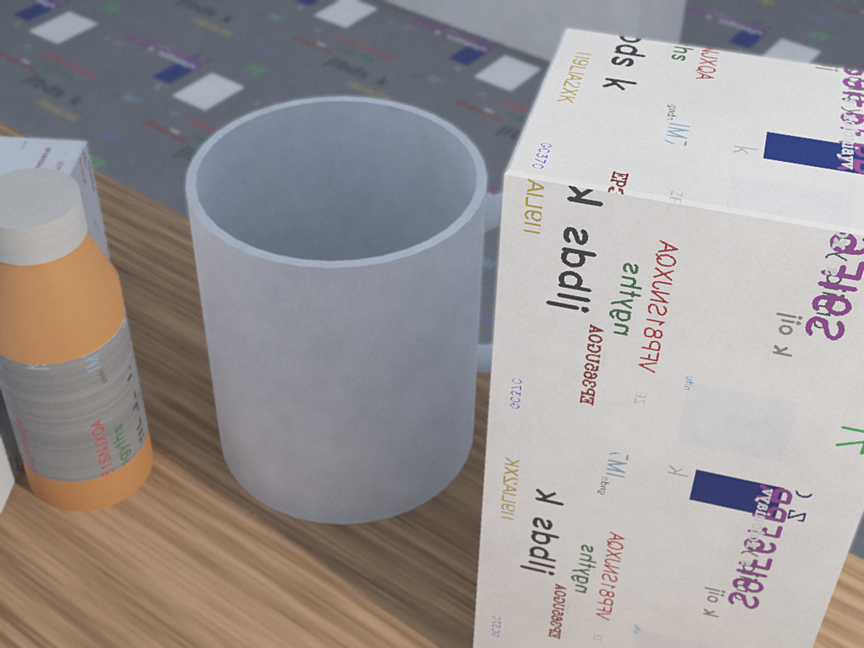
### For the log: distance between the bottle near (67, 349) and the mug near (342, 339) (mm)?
83

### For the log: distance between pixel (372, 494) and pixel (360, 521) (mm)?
13

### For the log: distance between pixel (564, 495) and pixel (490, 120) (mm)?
1584

